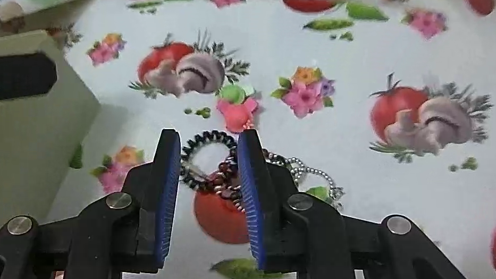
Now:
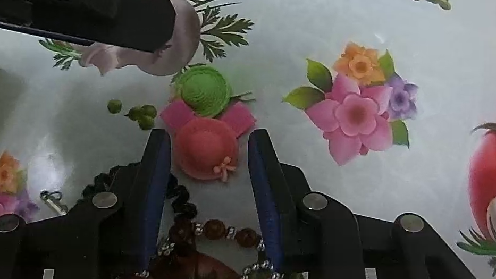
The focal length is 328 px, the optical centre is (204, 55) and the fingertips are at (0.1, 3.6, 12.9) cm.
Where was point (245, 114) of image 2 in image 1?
[253, 102]
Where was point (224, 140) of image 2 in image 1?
[245, 114]
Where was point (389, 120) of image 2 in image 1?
[321, 97]
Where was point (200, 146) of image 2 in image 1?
[236, 118]
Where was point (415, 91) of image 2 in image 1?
[334, 82]
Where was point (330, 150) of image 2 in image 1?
[295, 113]
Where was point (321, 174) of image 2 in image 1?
[292, 124]
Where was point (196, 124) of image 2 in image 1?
[232, 109]
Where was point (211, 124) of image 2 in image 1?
[238, 108]
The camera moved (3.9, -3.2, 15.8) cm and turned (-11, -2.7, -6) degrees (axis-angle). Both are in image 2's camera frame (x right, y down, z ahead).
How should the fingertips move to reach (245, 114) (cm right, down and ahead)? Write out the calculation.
Match in image 1: (253, 102)
Lens distortion: small
Corrected for the turn = (253, 102) rotated by (11, 2.7, 6) degrees = (266, 45)
Shift in y = 45 - 114 = -69 px
Pixels from centre = 45 - 55 = -10 px
Depth = (focal length * move down - pixels from centre * move ahead) / shift = (328 * (-3.2) - (-10) * 15.8) / (-69) = (-1049.6 - (-158)) / (-69) = -891.6 / (-69) = 12.9 cm
Right of the camera = (x - centre x) * depth / focal length = (245 - 204) * 12.9 / 328 = 1.6 cm
Down from the camera = (y - centre y) * depth / focal length = (114 - 55) * 12.9 / 328 = 2.3 cm
From the fingertips = (right, down, depth) - fingertips = (1.6, 2.3, 12.9) - (0.1, 3.6, 12.9) = (1.5, -1.3, 0.0) cm
Between the fingers? maybe
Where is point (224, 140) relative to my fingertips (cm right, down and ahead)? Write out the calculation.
Match in image 1: (245, 114)
Lens distortion: small
Corrected for the turn = (245, 114) rotated by (11, 2.7, 6) degrees = (257, 55)
Shift in y = 55 - 140 = -85 px
Pixels from centre = 55 - 55 = 0 px
Depth = (focal length * move down - pixels from centre * move ahead) / shift = (328 * (-3.2) - 0 * 15.8) / (-85) = (-1049.6 - 0) / (-85) = -1049.6 / (-85) = 12.3 cm
Right of the camera = (x - centre x) * depth / focal length = (224 - 204) * 12.3 / 328 = 0.8 cm
Down from the camera = (y - centre y) * depth / focal length = (140 - 55) * 12.3 / 328 = 3.2 cm
From the fingertips = (right, down, depth) - fingertips = (0.8, 3.2, 12.3) - (0.1, 3.6, 12.9) = (0.7, -0.4, -0.6) cm
Between the fingers? yes
